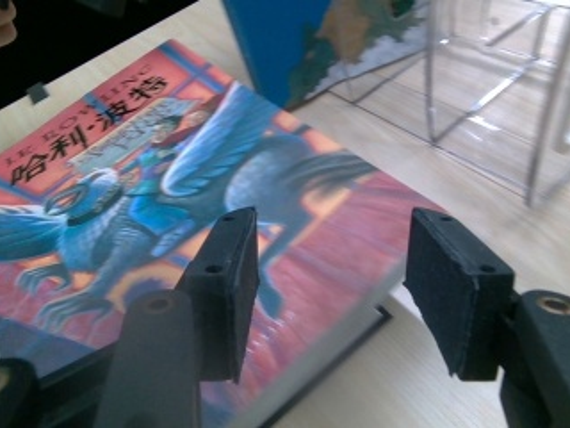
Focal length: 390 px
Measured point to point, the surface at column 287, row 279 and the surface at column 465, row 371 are 7.8 cm apart.
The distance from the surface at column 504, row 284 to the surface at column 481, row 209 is 17.5 cm.
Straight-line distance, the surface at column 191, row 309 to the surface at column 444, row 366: 15.6 cm.
